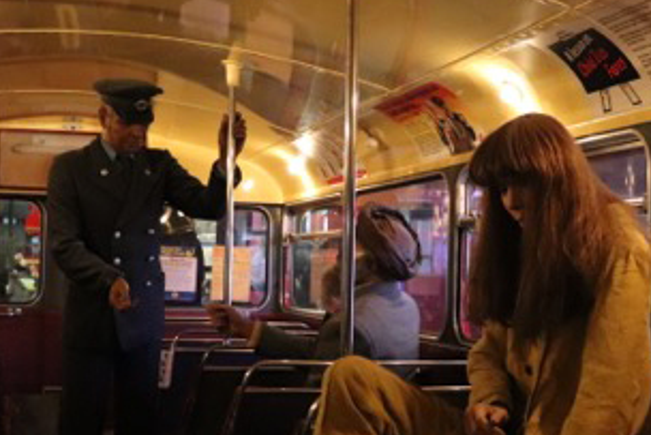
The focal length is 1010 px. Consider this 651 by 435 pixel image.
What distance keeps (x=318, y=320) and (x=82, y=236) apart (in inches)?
181

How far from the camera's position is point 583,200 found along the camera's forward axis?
8.47ft

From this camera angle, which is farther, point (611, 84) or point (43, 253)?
point (43, 253)

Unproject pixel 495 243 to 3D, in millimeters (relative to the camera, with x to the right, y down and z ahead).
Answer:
(477, 72, 2850)

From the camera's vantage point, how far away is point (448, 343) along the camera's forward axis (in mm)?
6169

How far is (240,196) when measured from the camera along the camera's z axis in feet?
29.9

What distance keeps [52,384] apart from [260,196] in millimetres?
2485

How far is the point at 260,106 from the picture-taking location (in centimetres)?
701

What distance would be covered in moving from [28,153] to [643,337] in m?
6.67

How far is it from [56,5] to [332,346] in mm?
2297

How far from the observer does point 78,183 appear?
4.04 m

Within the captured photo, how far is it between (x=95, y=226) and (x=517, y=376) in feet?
6.49

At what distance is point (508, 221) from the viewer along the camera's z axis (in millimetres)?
2849

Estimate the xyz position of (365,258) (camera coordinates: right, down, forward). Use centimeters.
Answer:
(16, 16, 410)

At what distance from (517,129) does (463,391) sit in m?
1.00

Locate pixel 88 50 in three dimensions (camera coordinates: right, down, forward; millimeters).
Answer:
(-1399, -987, 5945)

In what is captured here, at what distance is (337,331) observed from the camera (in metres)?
4.18

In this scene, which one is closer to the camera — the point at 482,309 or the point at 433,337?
the point at 482,309

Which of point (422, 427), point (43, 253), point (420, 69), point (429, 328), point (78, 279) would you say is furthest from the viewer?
point (43, 253)

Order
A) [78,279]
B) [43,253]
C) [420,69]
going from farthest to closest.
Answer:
[43,253] → [420,69] → [78,279]

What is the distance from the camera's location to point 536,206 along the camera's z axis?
2635mm

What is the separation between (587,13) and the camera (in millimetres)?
4158

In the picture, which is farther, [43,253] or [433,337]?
[43,253]
